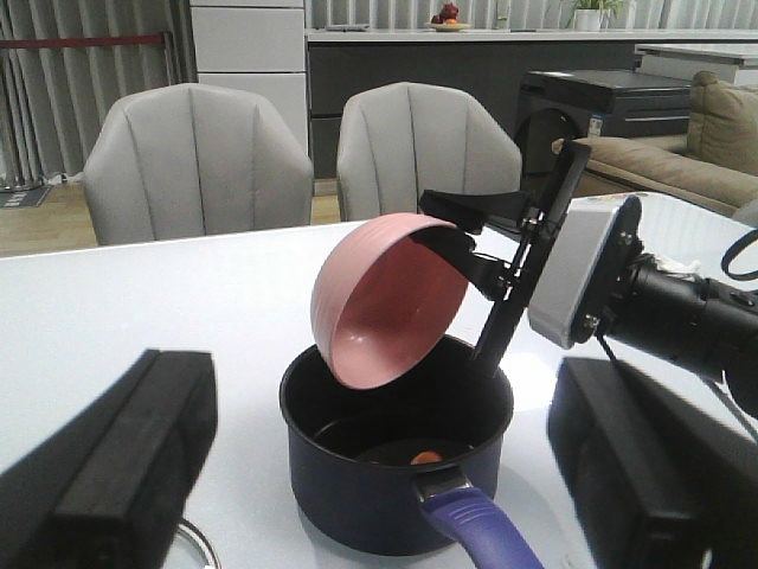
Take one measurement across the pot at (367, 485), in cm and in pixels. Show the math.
Real size ≈ 14.4 cm
Edge pixels: (291, 468), (498, 451)
Size in pixels = √((498 - 291)² + (468 - 451)²) = 208 px
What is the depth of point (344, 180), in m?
1.316
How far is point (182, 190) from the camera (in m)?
1.342
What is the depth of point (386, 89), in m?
1.464
